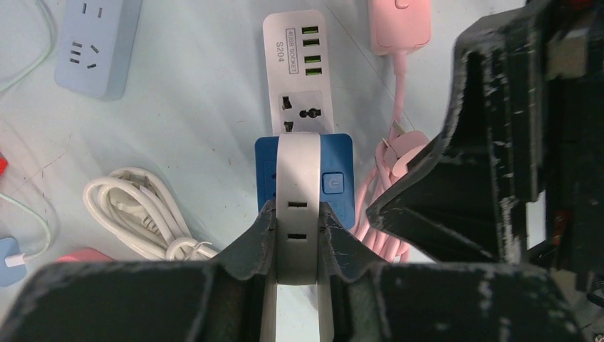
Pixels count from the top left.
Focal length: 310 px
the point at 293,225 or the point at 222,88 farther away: The point at 222,88
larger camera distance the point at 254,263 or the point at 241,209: The point at 241,209
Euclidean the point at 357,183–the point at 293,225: 17 cm
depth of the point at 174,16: 26 cm
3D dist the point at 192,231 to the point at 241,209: 5 cm
